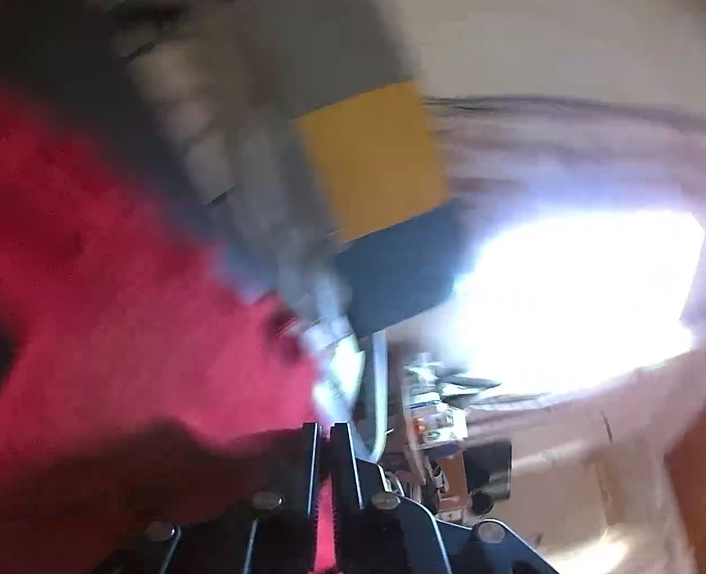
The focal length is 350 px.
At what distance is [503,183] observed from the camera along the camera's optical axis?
3.310ft

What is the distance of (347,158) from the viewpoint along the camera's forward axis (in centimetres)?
86.4

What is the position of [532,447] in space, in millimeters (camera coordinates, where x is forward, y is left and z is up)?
(2247, -1454, -1200)

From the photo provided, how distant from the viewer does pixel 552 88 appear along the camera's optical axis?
2.996ft

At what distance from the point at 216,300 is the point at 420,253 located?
86.2 cm

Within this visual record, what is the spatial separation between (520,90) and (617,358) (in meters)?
1.496

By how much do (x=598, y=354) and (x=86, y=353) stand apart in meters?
2.043

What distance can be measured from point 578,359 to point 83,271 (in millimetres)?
1990

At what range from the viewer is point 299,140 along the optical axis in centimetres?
76.6

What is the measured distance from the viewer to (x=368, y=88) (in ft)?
2.574

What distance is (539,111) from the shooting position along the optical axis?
94.0 centimetres

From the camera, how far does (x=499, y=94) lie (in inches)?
37.73

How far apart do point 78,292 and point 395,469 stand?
5.422 ft

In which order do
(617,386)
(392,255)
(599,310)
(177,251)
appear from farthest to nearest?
(617,386) > (599,310) > (392,255) > (177,251)

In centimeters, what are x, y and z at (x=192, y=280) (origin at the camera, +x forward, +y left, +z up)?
(25.2, 12.6, 0.8)

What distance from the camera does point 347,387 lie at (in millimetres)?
966

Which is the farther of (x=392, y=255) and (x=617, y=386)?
(x=617, y=386)

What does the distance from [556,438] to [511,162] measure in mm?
2233

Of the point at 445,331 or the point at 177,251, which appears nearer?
the point at 177,251

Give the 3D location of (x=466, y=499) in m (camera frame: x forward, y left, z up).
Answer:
(1.920, -0.804, -1.392)

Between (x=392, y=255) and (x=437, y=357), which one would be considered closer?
(x=392, y=255)

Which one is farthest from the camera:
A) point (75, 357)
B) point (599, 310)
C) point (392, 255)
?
point (599, 310)

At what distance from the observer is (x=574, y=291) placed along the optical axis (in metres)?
1.256
